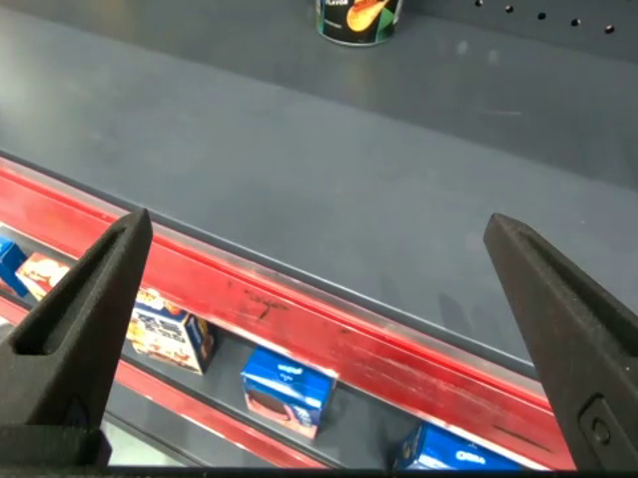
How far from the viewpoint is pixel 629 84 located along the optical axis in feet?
0.990

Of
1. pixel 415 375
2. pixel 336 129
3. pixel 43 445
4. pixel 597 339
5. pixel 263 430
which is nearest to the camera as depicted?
pixel 43 445

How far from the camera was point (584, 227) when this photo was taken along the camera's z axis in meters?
0.232

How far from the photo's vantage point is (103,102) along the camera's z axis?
26.9 centimetres

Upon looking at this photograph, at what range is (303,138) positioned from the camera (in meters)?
0.260

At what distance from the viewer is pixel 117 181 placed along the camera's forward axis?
236 millimetres

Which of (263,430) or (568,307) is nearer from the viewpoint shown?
(568,307)

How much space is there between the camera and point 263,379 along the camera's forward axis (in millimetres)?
400

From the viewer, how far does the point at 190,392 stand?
1.674 ft

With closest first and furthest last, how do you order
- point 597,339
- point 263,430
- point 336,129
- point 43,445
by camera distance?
point 43,445, point 597,339, point 336,129, point 263,430

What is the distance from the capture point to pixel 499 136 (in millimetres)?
268

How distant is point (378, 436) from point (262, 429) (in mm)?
139

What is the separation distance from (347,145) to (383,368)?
0.423 feet

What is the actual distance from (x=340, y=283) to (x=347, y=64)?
17.1 centimetres

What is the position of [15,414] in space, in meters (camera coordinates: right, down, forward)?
(-0.045, 0.026, 0.062)

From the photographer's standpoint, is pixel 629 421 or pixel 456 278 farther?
pixel 456 278

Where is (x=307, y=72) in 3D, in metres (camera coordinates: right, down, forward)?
(-0.008, -0.114, 0.297)

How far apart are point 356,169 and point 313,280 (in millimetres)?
76

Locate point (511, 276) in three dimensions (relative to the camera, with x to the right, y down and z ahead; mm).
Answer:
(48, 10, 113)

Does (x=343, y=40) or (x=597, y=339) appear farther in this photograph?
(x=343, y=40)

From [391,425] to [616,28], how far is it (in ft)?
1.463

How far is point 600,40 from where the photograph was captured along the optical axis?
34.9 centimetres

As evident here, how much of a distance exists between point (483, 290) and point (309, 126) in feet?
0.450
